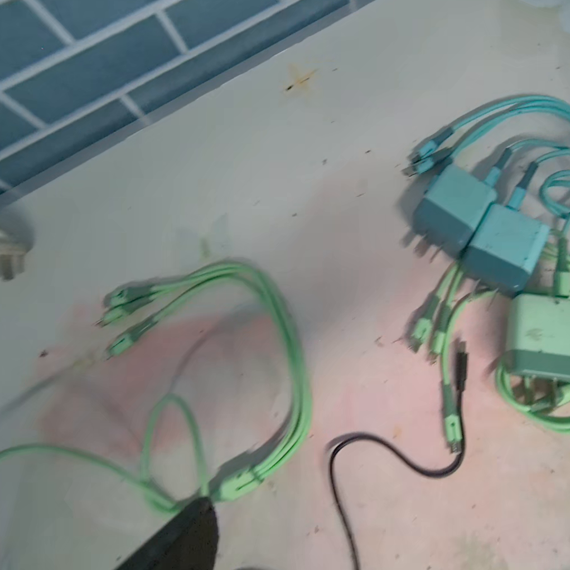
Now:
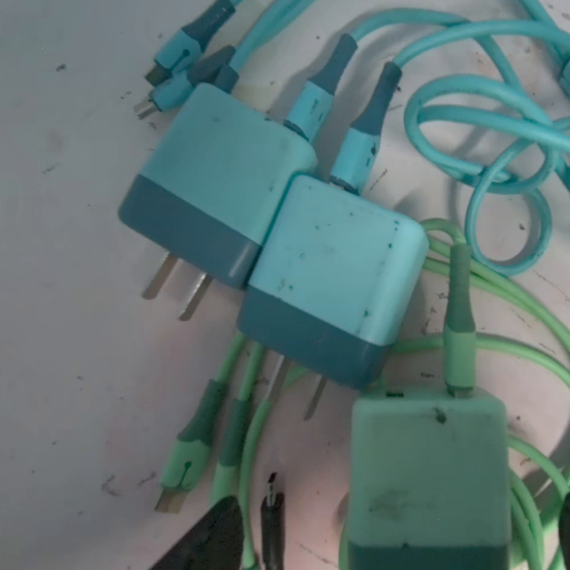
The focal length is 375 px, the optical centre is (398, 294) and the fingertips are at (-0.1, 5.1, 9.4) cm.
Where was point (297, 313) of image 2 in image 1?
[493, 257]
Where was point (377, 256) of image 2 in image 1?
[530, 236]
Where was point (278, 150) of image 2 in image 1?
[483, 193]
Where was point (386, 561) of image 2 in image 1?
[531, 356]
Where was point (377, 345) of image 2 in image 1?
[528, 273]
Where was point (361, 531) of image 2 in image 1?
[520, 343]
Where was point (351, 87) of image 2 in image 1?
[506, 170]
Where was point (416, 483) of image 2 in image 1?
[546, 327]
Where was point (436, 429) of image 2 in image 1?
[554, 306]
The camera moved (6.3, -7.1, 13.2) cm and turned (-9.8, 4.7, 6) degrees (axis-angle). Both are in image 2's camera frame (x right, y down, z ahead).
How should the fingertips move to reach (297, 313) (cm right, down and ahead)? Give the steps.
Match in image 1: (493, 257)
Lens distortion: small
With the camera's turn undone = (493, 257) rotated by (9.8, -4.7, -6) degrees = (456, 183)
Parallax in x = 456 − 297 = 159 px
Pixels from centre = 456 − 398 = 58 px
Depth = (focal length × move right − pixels from centre × move ahead) / parallax = (375 × 6.3 − 58 × 13.2) / 159 = (2362.5 − 765.6) / 159 = 1596.9 / 159 = 10.0 cm
Right of the camera = (x − centre x) × depth / focal length = (297 − 398) × 10.0 / 375 = -2.7 cm
Down from the camera = (y − centre y) × depth / focal length = (313 − 294) × 10.0 / 375 = 0.5 cm
From the fingertips = (right, down, depth) − fingertips = (-2.7, 0.5, 10.0) − (-0.1, 5.1, 9.4) = (-2.6, -4.6, 0.6) cm
Between the fingers? no
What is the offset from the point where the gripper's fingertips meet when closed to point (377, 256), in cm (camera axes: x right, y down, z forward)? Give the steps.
Match in image 1: (530, 236)
Lens distortion: small
With the camera's turn undone = (530, 236) rotated by (9.8, -4.7, -6) degrees = (491, 158)
Parallax in x = 491 − 377 = 114 px
Pixels from centre = 491 − 398 = 93 px
Depth = (focal length × move right − pixels from centre × move ahead) / parallax = (375 × 6.3 − 93 × 13.2) / 114 = (2362.5 − 1227.6) / 114 = 1134.9 / 114 = 10.0 cm
Right of the camera = (x − centre x) × depth / focal length = (377 − 398) × 10.0 / 375 = -0.6 cm
Down from the camera = (y − centre y) × depth / focal length = (256 − 294) × 10.0 / 375 = -1.0 cm
From the fingertips = (right, down, depth) − fingertips = (-0.6, -1.0, 10.0) − (-0.1, 5.1, 9.4) = (-0.5, -6.1, 0.6) cm
Between the fingers? no
